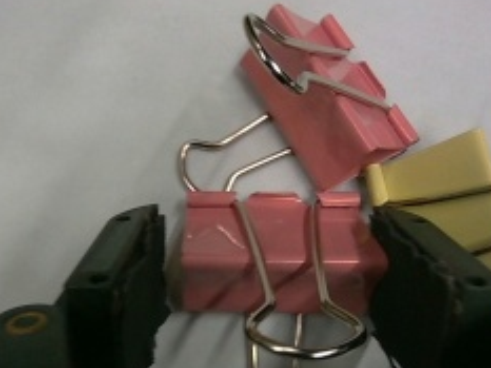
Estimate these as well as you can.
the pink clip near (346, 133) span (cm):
4
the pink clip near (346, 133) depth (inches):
4
